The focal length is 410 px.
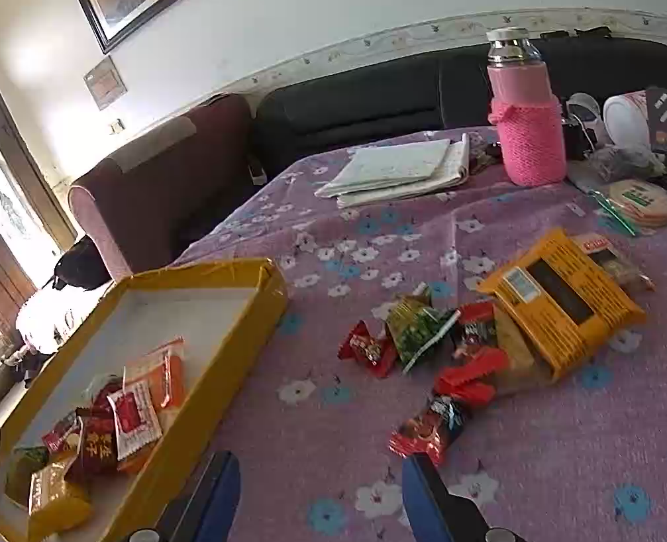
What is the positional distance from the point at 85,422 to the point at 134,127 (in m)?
2.538

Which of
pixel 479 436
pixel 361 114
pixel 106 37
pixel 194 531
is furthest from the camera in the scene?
pixel 106 37

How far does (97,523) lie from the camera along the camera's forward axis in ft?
0.703

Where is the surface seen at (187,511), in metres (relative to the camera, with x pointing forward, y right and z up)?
(0.078, -0.034, -0.054)

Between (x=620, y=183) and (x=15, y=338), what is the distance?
11.560ft

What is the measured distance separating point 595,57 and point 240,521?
1.635 meters

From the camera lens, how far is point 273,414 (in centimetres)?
27.3

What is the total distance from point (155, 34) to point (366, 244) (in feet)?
7.210

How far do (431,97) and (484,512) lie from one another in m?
1.496

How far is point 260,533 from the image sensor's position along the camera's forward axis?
19.3 centimetres

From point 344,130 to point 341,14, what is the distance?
580 mm

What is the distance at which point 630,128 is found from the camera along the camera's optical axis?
42.6cm

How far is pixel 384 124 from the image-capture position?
1.516 m

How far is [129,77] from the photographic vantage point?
208.2 cm

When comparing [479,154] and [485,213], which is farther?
[479,154]

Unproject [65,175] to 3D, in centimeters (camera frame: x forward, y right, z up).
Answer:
(279.7, -216.0, 90.4)

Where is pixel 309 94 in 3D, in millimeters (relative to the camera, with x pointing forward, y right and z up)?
(1635, -93, 764)

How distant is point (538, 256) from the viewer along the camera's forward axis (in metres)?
0.264

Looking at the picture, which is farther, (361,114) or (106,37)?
(106,37)

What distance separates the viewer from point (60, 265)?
5.828ft

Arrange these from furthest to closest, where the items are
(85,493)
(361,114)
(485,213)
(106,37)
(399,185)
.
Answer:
(106,37) → (361,114) → (399,185) → (485,213) → (85,493)

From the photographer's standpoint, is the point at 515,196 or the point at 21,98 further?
the point at 21,98

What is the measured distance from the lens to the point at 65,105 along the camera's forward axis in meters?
2.355
